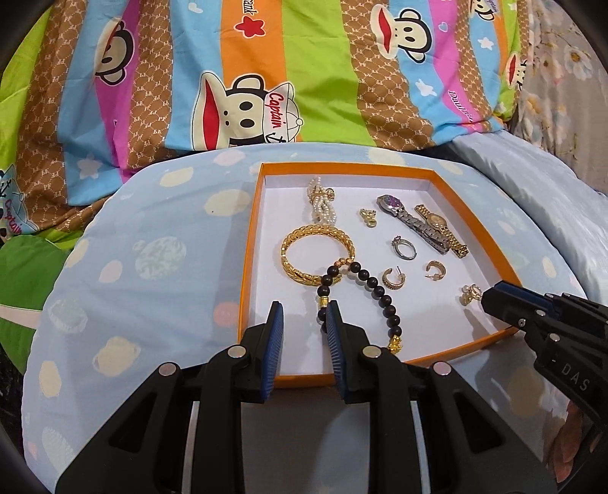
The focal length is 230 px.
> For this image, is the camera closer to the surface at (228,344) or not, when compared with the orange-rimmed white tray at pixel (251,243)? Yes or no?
Yes
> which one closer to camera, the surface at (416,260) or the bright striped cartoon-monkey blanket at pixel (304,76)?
The surface at (416,260), by the look of it.
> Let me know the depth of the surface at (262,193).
It's roughly 22.6 centimeters from the lens.
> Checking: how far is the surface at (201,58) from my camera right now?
30.1 centimeters, roughly.
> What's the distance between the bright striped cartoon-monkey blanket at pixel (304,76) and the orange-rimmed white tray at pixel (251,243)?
39.7 centimeters
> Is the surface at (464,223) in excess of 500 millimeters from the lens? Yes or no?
No
